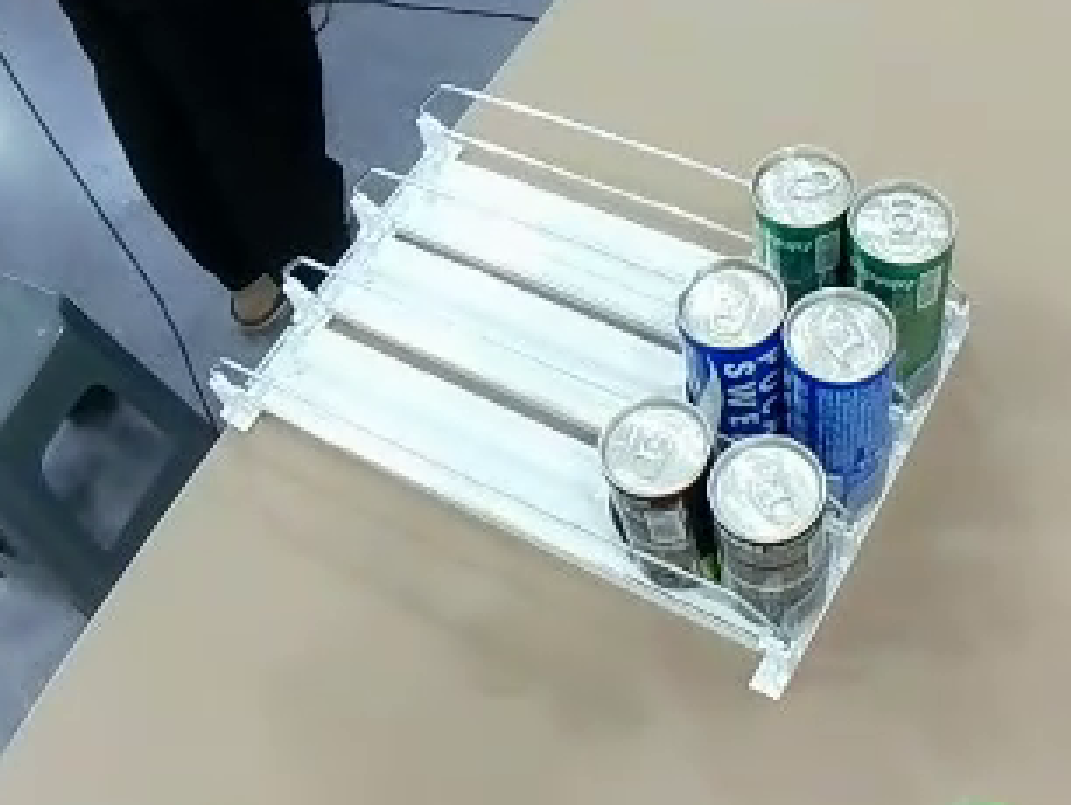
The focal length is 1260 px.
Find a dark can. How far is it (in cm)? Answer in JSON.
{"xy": [729, 306], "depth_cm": 57.5}
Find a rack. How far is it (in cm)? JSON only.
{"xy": [498, 306], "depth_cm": 76.4}
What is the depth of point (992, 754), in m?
0.595
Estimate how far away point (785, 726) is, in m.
0.619
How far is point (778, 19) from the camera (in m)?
0.855
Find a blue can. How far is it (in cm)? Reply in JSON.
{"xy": [841, 334], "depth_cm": 55.7}
